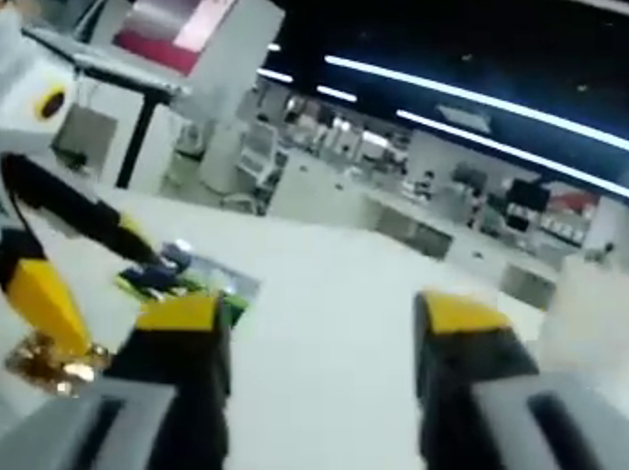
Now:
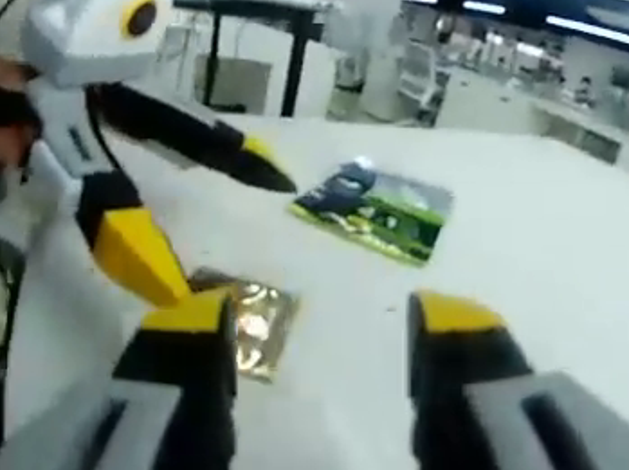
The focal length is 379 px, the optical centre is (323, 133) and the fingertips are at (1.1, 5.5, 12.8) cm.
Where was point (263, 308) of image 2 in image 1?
[93, 361]
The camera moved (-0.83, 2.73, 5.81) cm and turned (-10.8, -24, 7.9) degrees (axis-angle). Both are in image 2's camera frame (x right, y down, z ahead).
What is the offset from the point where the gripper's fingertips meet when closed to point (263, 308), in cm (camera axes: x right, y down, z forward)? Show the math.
Same point in image 1: (93, 361)
Lens distortion: too large to triangulate
Depth ~ 18.7 cm
Right of the camera ~ -3.2 cm
Down from the camera ~ 9.4 cm
From the fingertips = (right, down, depth) - fingertips = (-3.2, 9.4, 18.7) - (1.1, 5.5, 12.8) = (-4.3, 3.9, 5.9) cm
Would the fingertips close on that exact spot? no
